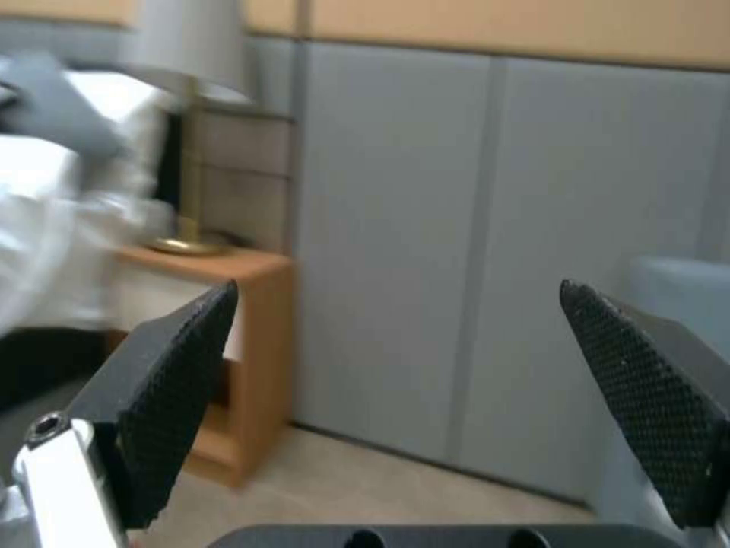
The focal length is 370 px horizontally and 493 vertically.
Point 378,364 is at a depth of 118.0 centimetres.
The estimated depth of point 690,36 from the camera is 84.0 centimetres.
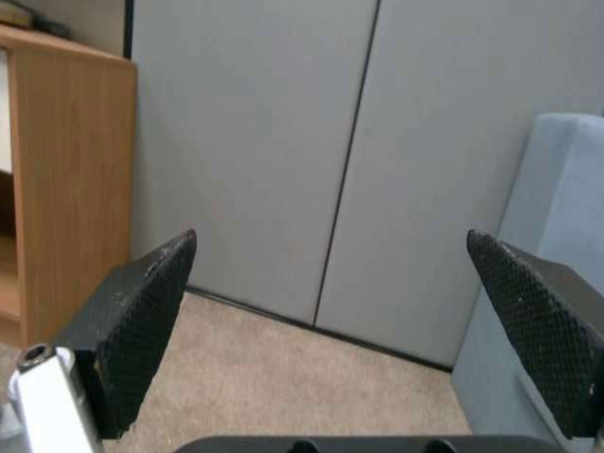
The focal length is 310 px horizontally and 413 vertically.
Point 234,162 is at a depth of 81.0 centimetres.
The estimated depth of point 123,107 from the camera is 73.4 centimetres.
